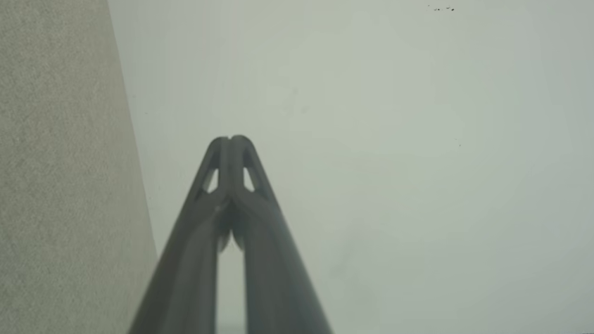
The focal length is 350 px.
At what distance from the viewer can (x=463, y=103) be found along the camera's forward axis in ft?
2.43

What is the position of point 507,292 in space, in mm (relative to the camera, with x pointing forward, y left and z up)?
(1112, -587, -353)

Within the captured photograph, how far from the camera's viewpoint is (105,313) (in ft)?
1.11

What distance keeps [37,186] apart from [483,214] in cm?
99.3

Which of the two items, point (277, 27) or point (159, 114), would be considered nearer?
point (277, 27)

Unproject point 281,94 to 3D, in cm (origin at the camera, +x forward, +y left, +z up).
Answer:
(67.4, 3.3, 14.3)

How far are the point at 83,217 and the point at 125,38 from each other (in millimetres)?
408

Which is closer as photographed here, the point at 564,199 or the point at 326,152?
the point at 326,152

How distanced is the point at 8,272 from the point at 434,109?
0.73 metres

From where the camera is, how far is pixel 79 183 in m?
0.27

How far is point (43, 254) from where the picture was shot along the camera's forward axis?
0.735 feet

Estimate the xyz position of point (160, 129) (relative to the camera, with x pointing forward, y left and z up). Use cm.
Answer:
(69.0, 28.8, 7.8)

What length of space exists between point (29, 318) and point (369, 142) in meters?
0.67

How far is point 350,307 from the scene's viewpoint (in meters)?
1.19

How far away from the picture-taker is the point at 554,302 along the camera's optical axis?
112.7 centimetres

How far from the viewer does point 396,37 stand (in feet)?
2.07

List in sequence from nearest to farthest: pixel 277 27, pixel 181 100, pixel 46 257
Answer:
1. pixel 46 257
2. pixel 277 27
3. pixel 181 100

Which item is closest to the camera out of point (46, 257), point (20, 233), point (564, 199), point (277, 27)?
point (20, 233)

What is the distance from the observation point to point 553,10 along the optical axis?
0.63 meters

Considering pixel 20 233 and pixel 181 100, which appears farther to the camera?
pixel 181 100

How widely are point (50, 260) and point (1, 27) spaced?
0.538ft

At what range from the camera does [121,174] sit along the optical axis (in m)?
0.37

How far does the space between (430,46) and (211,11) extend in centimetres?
40.2
